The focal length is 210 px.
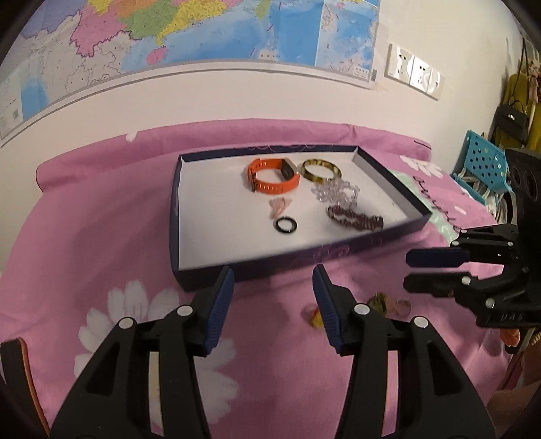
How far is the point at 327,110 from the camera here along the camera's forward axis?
14.76 inches

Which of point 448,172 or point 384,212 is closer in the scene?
point 384,212

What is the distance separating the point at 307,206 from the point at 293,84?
244mm

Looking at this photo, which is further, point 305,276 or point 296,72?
point 296,72

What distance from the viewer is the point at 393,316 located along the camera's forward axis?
14.7 centimetres

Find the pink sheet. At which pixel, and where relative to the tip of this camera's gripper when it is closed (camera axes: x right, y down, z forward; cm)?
(101, 243), offset (-18.3, -0.7, 3.5)

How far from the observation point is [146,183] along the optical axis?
24.0cm

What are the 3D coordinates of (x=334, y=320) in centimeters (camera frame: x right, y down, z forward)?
(2.5, 4.2, 7.5)

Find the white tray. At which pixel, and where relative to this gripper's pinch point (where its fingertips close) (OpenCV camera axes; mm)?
(216,236), offset (-53, -17, 64)

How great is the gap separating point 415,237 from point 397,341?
210 millimetres

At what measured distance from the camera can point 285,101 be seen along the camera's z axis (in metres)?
0.34

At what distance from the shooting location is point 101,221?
187 mm

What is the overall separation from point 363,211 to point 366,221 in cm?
2.1

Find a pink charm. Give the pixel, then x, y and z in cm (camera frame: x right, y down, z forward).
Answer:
(279, 206), at (0.8, -1.3, 23.1)

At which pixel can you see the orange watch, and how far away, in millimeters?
(273, 176), 277 millimeters

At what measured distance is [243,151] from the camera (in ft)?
0.93

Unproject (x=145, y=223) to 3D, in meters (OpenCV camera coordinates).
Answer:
(-0.137, 0.006, 0.195)

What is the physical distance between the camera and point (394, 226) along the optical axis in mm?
188

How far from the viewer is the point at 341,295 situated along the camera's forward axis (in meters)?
0.09

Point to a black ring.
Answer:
(286,225)

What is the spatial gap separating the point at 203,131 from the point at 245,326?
12.15 inches

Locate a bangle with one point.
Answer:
(320, 171)
